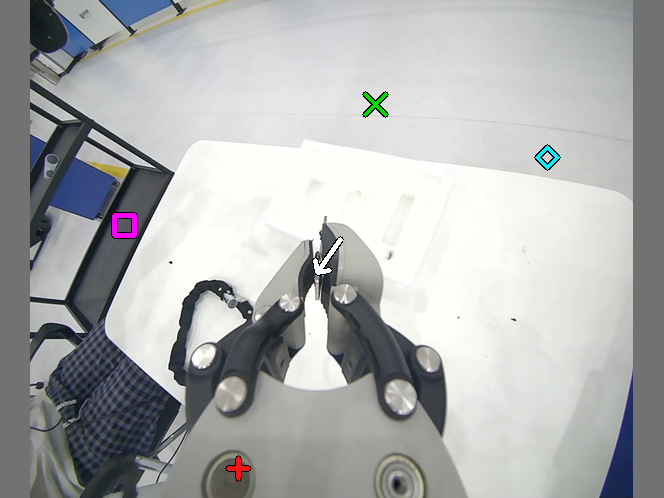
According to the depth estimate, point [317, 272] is eleven centimetres from the camera.
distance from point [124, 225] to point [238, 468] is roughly one hundred thirty-two centimetres
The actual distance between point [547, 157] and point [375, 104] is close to eighty-five centimetres.
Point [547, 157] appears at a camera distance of eighty-eight centimetres.
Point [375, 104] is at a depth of one hundred twenty-three centimetres.
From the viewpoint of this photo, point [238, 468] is five centimetres away.
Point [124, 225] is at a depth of ninety-nine centimetres.
